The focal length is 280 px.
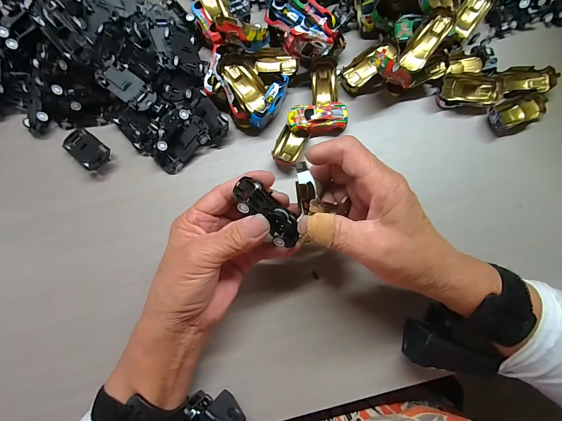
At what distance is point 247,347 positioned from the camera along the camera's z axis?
0.864 feet

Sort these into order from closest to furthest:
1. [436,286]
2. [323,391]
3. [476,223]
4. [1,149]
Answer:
[436,286] < [323,391] < [476,223] < [1,149]

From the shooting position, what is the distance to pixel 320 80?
0.312 metres

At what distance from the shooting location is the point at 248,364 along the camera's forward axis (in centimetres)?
26.1

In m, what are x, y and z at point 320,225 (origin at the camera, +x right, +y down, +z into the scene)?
(0.027, 0.010, 0.187)

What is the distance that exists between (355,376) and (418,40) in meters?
0.348

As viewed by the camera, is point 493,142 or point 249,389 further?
point 493,142

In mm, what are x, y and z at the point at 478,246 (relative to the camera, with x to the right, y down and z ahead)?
(202, 36, 276)

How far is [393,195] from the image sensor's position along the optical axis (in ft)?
0.572

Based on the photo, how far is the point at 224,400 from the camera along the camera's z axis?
22.5 cm

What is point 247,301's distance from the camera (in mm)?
268

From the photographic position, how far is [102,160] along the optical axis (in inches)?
11.44

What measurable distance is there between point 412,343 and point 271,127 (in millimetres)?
251

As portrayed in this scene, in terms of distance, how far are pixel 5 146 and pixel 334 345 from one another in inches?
16.06

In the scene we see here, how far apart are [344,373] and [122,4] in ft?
1.492

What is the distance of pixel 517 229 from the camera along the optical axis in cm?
28.1

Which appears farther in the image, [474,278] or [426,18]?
[426,18]

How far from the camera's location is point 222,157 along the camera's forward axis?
0.302 metres

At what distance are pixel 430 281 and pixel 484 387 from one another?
574mm

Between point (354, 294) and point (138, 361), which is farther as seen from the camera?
point (354, 294)

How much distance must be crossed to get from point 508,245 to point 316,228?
22.8 centimetres

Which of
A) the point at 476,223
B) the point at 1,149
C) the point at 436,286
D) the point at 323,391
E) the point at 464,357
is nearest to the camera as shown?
the point at 436,286

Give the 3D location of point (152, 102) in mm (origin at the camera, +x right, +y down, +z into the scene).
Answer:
(-136, -115, 303)
